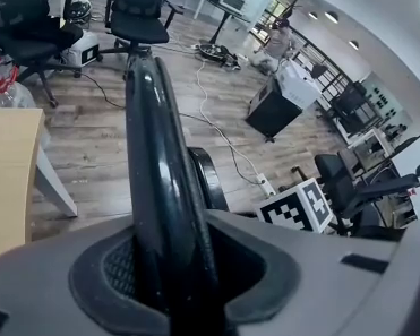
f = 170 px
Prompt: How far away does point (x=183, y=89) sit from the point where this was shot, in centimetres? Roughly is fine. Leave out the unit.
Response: 159

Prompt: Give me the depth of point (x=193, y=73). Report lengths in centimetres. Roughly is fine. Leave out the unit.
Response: 184

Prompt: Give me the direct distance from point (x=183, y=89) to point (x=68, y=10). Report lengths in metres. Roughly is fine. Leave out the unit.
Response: 1.24

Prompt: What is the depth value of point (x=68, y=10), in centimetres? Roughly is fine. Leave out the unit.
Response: 61

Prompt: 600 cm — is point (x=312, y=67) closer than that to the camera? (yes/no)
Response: Yes

